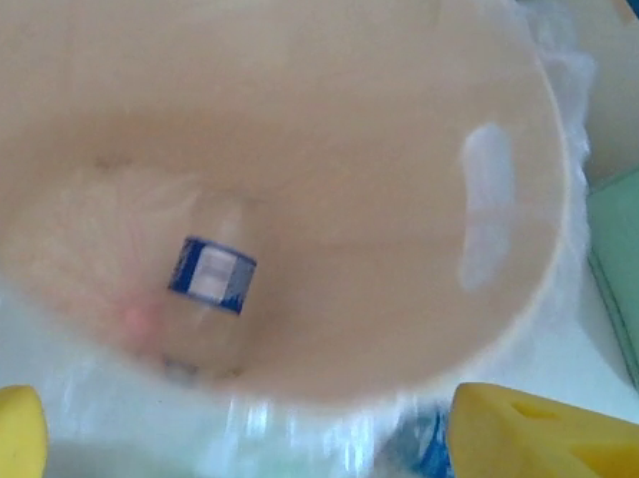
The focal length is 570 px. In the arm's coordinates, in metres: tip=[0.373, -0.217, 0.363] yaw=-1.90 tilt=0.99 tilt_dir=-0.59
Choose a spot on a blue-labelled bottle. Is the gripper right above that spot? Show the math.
Blue-labelled bottle: at (212, 275)
Going straight down, the gripper lands at: (161, 446)
Offset right in the image ≈ 0.085 m
Offset up in the image ≈ 0.140 m
Image right, in the arm's axes = (cos(yaw), sin(yaw)) = (cos(-1.90), sin(-1.90)) = (-0.323, -0.946)
Image up, in the arm's axes = (-sin(yaw), cos(yaw)) = (0.946, -0.323)
Move = offset right * image right + offset up * image up = 0.085 * (-0.323, -0.946) + 0.140 * (0.946, -0.323) = (0.105, -0.126) m
Target = tip + move = (0.373, -0.217) + (0.105, -0.126) = (0.478, -0.343) m
Length of the move = sqrt(0.105^2 + (-0.126)^2) = 0.164 m
Lined up (within 0.02 m)? 0.164 >= 0.02, so no
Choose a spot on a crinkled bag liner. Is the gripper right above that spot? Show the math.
Crinkled bag liner: at (251, 415)
Going straight down, the gripper lands at: (161, 446)
Offset right in the image ≈ 0.019 m
Offset up in the image ≈ 0.006 m
Image right, in the arm's axes = (cos(yaw), sin(yaw)) = (cos(-1.90), sin(-1.90)) = (-0.323, -0.946)
Image up, in the arm's axes = (-sin(yaw), cos(yaw)) = (0.946, -0.323)
Move = offset right * image right + offset up * image up = 0.019 * (-0.323, -0.946) + 0.006 * (0.946, -0.323) = (0.000, -0.020) m
Target = tip + move = (0.373, -0.217) + (0.000, -0.020) = (0.373, -0.237) m
Length of the move = sqrt(0.000^2 + (-0.020)^2) = 0.02000 m
Lined up (within 0.02 m)? 0.02000 >= 0.02, so no
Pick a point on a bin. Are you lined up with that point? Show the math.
Bin: at (353, 79)
Going straight down, the gripper lands at: (161, 446)
Offset right in the image ≈ 0.122 m
Offset up in the image ≈ 0.213 m
Image right, in the arm's axes = (cos(yaw), sin(yaw)) = (cos(-1.90), sin(-1.90)) = (-0.323, -0.946)
Image up, in the arm's axes = (-sin(yaw), cos(yaw)) = (0.946, -0.323)
Move = offset right * image right + offset up * image up = 0.122 * (-0.323, -0.946) + 0.213 * (0.946, -0.323) = (0.162, -0.184) m
Target = tip + move = (0.373, -0.217) + (0.162, -0.184) = (0.535, -0.401) m
Length of the move = sqrt(0.162^2 + (-0.184)^2) = 0.245 m
Lined up (within 0.02 m)? 0.245 >= 0.02, so no
